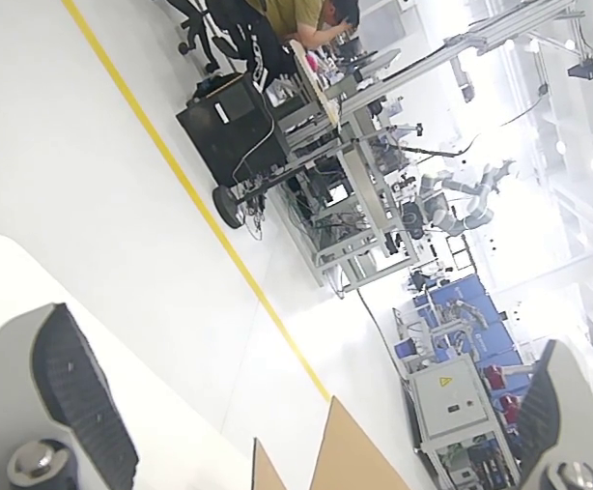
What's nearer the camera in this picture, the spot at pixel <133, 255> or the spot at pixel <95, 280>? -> the spot at pixel <95, 280>
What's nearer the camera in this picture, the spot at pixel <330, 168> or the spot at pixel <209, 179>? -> the spot at pixel <209, 179>
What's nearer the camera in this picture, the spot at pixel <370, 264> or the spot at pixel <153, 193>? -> the spot at pixel <153, 193>
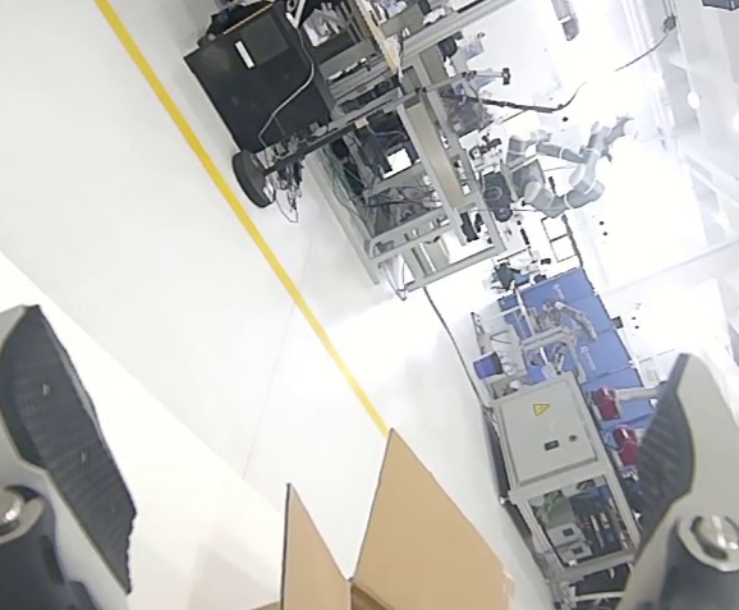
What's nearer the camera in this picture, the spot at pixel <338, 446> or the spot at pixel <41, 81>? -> the spot at pixel <41, 81>
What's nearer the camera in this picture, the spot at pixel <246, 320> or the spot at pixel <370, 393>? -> the spot at pixel <246, 320>
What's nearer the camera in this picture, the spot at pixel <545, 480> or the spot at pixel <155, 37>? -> the spot at pixel <155, 37>
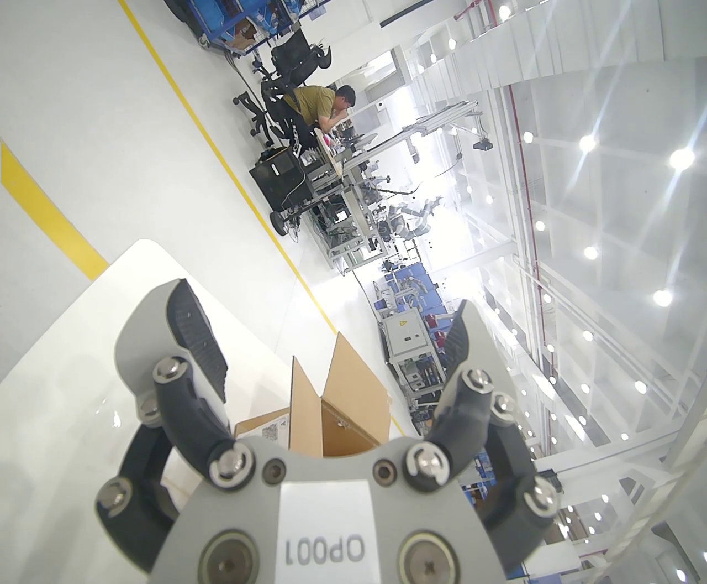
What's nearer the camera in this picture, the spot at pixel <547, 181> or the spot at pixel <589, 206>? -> the spot at pixel <589, 206>
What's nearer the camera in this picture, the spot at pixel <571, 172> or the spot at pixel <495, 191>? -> the spot at pixel <571, 172>
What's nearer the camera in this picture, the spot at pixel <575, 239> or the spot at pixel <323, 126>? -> the spot at pixel <323, 126>
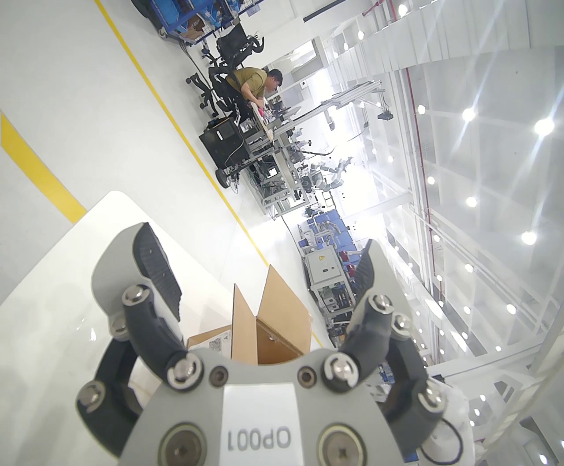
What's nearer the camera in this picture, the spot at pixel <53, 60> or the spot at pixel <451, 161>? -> the spot at pixel <53, 60>
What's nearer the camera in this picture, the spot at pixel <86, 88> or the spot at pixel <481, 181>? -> the spot at pixel <86, 88>
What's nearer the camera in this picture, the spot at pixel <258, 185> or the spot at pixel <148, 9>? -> the spot at pixel <148, 9>
